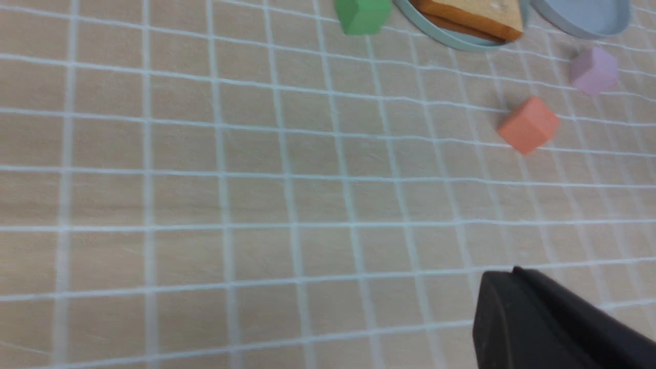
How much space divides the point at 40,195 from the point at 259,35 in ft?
0.670

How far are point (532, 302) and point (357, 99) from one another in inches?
12.56

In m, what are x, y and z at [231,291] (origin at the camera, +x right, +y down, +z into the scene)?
(-0.064, 0.065, 0.299)

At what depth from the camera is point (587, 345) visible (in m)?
0.087

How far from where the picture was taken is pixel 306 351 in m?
0.304

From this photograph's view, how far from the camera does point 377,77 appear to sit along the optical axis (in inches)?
16.53

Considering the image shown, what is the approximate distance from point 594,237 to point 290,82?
12.88 inches

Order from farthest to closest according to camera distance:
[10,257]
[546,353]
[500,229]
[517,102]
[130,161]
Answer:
[517,102] > [500,229] > [130,161] > [10,257] > [546,353]

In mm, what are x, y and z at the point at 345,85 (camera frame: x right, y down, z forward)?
(13, -91, 401)

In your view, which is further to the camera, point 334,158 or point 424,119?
point 424,119

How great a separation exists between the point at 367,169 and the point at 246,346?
166mm

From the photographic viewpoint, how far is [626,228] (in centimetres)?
47.5

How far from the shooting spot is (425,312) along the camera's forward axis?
0.349 meters

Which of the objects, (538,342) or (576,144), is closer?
(538,342)

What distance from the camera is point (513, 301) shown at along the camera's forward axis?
0.099m

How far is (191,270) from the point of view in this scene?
29.4cm

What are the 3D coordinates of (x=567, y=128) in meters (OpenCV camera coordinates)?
(0.255, -0.067, 0.502)

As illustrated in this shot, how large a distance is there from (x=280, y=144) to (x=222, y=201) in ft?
0.218

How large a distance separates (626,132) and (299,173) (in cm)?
41.8

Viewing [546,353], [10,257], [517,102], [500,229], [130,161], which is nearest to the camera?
[546,353]

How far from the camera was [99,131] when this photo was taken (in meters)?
0.303

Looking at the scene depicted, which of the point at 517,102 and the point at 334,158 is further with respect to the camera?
the point at 517,102

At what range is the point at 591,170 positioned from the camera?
1.607ft
